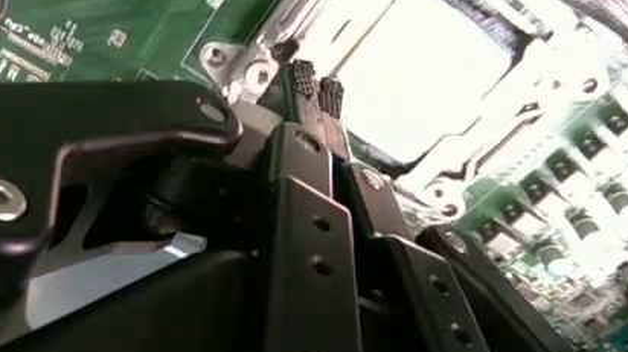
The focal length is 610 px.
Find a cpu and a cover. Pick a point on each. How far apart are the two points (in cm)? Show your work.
Cpu: at (439, 66), depth ≈ 16.5 cm
Cover: at (305, 20), depth ≈ 15.8 cm
Offset across the image ≈ 3.9 cm
Depth offset = 16.5 − 15.8 = 0.7 cm
Distance = √(offset across the image² + depth offset²) = √(3.9² + 0.7²) = 4.0 cm
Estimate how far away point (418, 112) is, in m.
0.174
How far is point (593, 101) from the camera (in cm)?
17.9
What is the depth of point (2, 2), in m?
0.161
